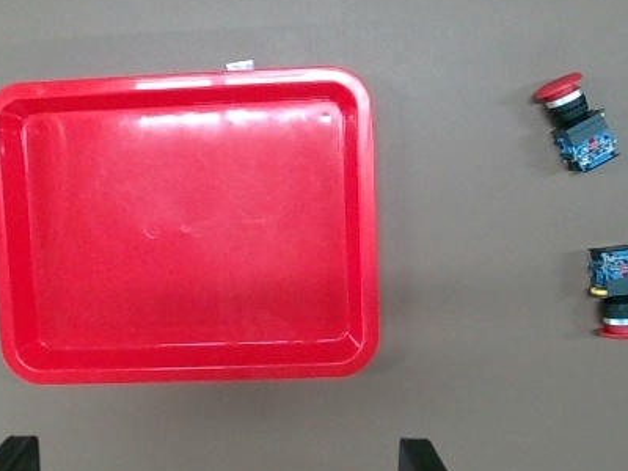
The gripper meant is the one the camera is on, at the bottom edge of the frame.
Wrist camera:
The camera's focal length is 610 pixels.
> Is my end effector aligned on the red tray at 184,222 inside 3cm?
no
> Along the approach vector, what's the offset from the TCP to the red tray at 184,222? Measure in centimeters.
38.2cm
